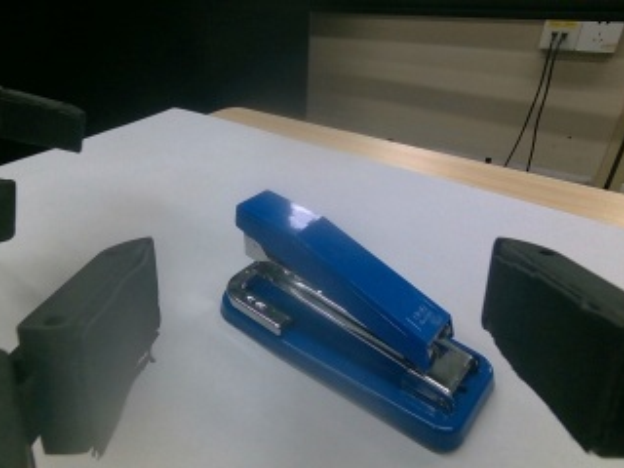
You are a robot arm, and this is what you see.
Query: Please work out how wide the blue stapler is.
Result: 6.0 cm
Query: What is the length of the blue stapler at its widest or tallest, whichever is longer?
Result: 12.9 cm
